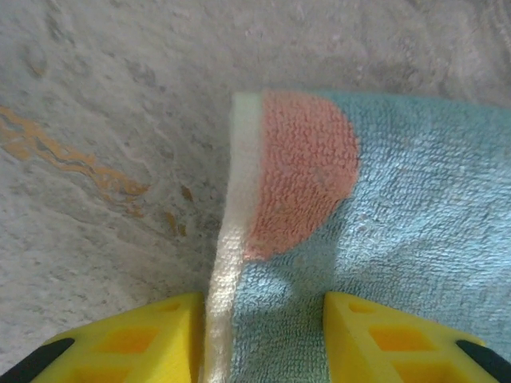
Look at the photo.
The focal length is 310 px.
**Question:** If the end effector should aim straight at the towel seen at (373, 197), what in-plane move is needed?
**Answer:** You point straight at the towel after moving 3.1cm to the right and 3.2cm up.

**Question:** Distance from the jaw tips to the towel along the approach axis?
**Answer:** For the fingertips to be even with the towel, the arm must advance 1.0cm.

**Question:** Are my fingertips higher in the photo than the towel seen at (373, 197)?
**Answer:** No.

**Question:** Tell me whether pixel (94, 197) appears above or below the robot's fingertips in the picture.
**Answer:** In the picture, pixel (94, 197) is above the robot's fingertips.

